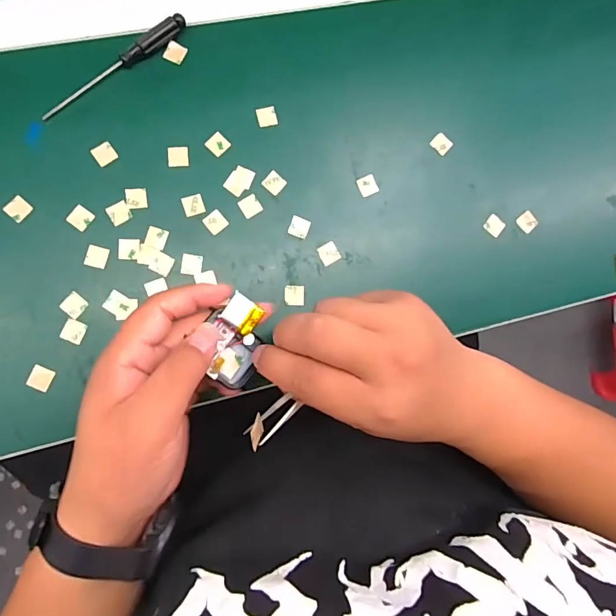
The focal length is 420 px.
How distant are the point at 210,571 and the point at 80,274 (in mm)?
215

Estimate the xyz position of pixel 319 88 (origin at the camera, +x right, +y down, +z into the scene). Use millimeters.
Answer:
(8, -188, 342)

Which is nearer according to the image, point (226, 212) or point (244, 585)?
point (244, 585)

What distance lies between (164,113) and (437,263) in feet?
0.841

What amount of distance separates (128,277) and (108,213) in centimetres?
5.1

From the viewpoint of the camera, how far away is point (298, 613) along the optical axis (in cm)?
21.8

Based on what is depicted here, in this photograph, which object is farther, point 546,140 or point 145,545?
point 546,140

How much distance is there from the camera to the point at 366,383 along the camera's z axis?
218 millimetres

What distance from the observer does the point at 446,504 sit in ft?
0.999

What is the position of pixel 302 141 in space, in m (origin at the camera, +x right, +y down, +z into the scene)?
(-0.007, -0.141, 0.339)

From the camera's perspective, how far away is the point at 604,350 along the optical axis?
4.015 ft

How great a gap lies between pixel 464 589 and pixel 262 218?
25.8 cm

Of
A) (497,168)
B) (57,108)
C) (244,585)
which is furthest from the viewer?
(497,168)

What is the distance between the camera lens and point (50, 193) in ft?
0.968

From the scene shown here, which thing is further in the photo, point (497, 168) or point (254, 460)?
point (497, 168)

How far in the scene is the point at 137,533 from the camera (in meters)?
0.241

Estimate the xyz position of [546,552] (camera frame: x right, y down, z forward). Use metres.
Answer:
(0.119, 0.122, 0.240)

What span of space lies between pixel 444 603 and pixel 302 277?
214 millimetres

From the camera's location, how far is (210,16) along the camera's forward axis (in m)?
0.315

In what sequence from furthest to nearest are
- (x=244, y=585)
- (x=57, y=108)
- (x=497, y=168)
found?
(x=497, y=168)
(x=57, y=108)
(x=244, y=585)

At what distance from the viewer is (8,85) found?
0.289 metres

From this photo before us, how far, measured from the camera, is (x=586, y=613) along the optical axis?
0.206 m

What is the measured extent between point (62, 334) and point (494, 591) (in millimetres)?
299
